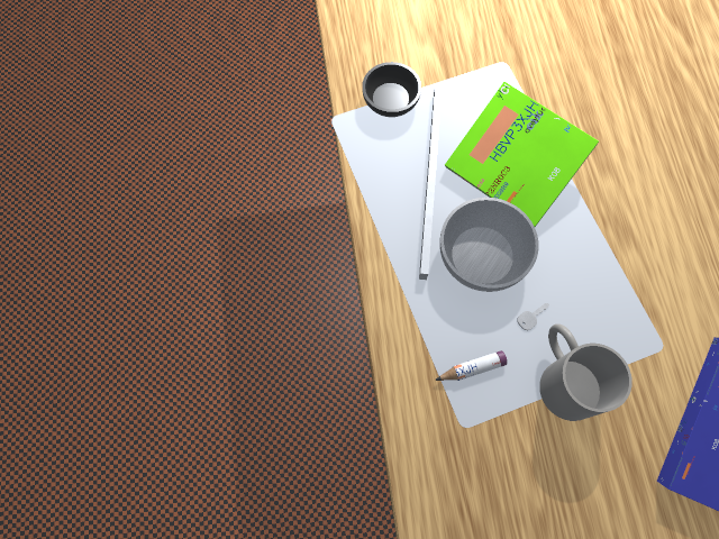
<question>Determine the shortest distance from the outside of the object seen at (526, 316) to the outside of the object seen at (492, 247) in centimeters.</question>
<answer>3.9 centimetres</answer>
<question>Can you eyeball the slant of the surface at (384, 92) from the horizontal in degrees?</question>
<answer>0 deg</answer>
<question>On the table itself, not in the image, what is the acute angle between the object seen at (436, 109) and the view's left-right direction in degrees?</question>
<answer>84 deg</answer>
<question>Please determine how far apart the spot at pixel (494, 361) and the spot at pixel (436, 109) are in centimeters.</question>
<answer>35.9 centimetres</answer>
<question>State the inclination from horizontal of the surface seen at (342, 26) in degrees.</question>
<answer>0 deg</answer>
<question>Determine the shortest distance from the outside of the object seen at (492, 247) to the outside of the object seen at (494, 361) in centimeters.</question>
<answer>7.3 centimetres</answer>
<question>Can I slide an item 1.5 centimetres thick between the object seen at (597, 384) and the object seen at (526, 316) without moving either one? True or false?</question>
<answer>true</answer>
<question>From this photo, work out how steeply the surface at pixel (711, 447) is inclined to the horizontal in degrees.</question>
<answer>16 deg</answer>
